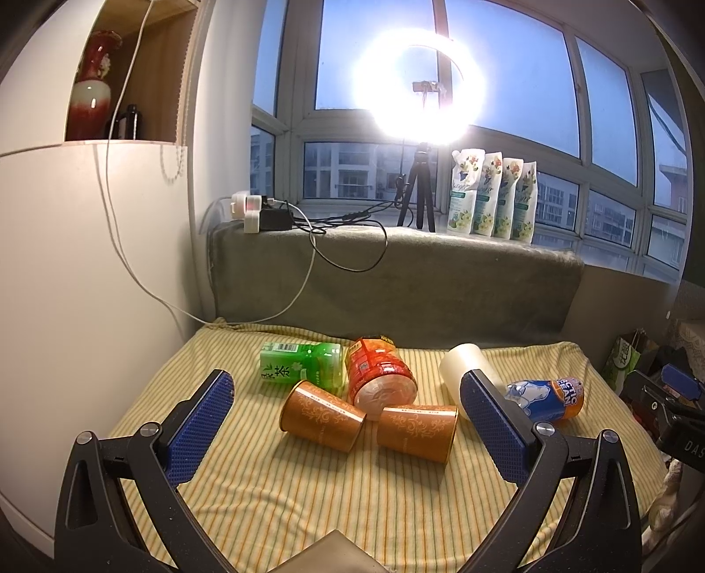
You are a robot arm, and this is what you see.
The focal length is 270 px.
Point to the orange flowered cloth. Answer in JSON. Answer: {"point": null}
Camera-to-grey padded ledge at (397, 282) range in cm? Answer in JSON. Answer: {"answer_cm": 48.3}
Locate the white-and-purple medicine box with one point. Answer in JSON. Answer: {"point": null}
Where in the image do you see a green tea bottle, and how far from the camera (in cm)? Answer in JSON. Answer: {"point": [300, 364], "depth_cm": 34.7}
